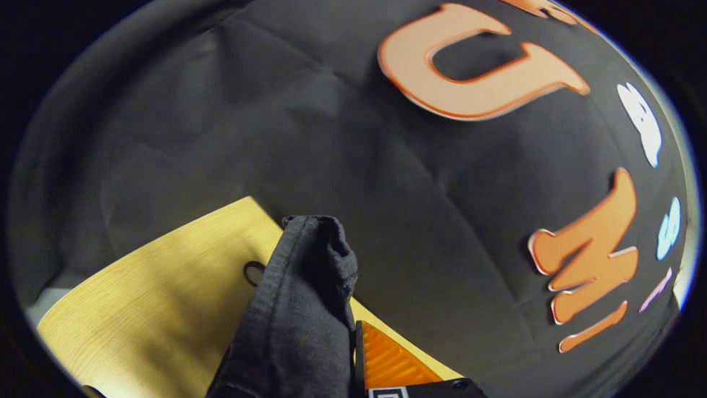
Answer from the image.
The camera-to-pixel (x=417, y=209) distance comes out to 41.4 cm.
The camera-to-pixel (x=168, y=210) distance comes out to 50.3 cm.
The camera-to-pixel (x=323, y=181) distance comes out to 48.7 cm.
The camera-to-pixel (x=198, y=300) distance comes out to 24.1 cm.
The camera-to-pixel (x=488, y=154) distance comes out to 32.5 cm.
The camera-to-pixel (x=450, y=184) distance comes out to 37.2 cm.
